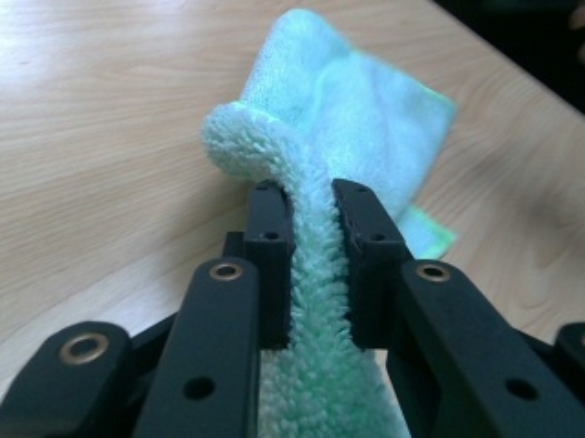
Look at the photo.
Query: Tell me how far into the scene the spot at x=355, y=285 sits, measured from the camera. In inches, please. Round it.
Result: 3 inches.
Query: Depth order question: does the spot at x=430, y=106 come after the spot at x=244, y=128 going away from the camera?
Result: Yes.
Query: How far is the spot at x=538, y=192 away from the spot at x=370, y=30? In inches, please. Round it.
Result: 8 inches.
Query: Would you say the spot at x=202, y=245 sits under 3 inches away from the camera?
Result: No.
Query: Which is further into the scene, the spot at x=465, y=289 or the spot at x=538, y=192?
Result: The spot at x=538, y=192.
